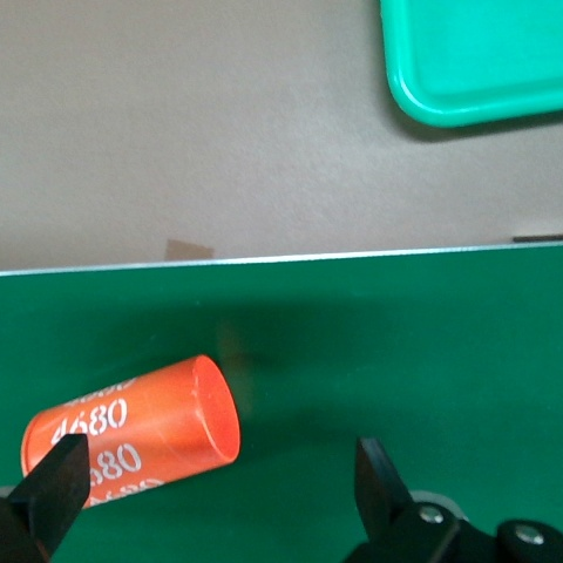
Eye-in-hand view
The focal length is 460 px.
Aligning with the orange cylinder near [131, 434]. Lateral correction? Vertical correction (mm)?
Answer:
36 to the left, 2 up
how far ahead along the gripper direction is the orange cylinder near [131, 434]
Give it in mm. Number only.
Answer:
6
